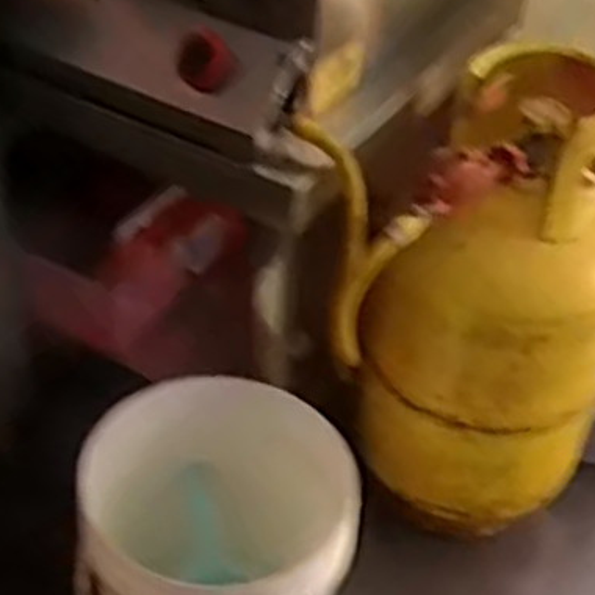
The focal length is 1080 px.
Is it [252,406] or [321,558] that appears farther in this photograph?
[252,406]

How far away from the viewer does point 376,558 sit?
5.679 feet

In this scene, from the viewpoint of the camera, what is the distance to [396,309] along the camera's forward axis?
1339 mm

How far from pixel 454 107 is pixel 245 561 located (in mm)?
632

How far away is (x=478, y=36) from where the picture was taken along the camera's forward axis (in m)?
1.436

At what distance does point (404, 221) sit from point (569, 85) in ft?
1.117

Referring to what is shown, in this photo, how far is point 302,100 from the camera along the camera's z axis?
45.13 inches

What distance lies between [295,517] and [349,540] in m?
0.237

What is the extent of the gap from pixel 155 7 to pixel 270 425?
519mm

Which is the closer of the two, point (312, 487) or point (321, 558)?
point (321, 558)

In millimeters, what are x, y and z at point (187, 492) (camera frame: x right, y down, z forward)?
(-138, 245, 1346)

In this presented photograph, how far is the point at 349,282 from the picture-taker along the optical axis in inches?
46.00

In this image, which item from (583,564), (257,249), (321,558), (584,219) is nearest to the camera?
(321,558)

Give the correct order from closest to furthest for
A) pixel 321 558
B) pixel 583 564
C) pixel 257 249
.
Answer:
pixel 321 558 < pixel 257 249 < pixel 583 564

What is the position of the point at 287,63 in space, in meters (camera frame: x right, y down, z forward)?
(-0.011, -0.234, 1.095)

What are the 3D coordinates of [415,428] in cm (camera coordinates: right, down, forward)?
(15.0, 16.8, 140.3)

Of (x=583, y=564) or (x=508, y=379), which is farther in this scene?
(x=583, y=564)

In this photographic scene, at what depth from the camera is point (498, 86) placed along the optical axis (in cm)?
133.0

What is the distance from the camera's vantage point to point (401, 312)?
4.388 feet

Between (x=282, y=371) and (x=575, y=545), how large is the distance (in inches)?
24.82

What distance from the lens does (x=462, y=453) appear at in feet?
4.590

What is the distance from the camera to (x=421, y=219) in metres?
1.136

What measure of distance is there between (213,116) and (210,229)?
16.03 inches
